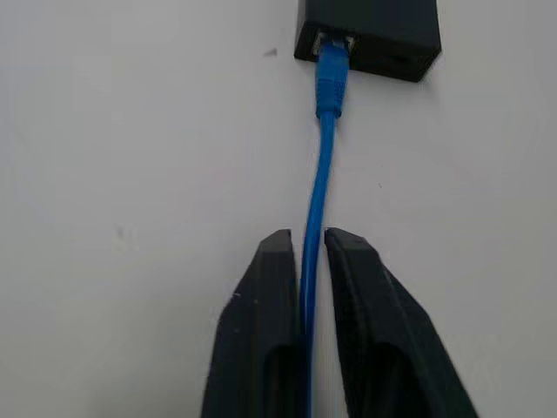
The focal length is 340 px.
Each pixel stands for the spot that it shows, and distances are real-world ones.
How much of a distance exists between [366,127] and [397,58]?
30 mm

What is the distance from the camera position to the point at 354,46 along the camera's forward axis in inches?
5.19

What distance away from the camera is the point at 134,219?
11.3cm

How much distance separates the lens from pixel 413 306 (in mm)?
68

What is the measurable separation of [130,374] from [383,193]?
0.101 m

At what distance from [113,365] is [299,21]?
0.453ft

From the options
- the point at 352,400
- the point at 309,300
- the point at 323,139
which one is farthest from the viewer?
the point at 323,139

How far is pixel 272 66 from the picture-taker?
14.0cm

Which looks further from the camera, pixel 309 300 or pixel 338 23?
pixel 338 23

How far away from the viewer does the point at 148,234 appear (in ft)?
0.365

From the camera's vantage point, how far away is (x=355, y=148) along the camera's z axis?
13.3 centimetres

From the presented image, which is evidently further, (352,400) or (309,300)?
(309,300)

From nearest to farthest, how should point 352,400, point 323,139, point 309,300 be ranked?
1. point 352,400
2. point 309,300
3. point 323,139

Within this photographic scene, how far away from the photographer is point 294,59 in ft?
0.469

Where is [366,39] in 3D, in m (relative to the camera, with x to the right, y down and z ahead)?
(0.035, -0.064, 0.128)

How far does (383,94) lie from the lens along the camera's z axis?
145 mm

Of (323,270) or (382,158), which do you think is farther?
(382,158)

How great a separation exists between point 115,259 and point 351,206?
8.1cm

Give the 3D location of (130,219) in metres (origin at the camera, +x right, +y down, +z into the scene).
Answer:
(-0.047, 0.003, 0.112)

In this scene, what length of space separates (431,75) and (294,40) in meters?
0.063

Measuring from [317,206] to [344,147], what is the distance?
0.035 m

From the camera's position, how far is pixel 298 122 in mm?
132

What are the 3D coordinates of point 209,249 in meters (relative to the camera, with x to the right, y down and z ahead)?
(-0.021, 0.013, 0.111)
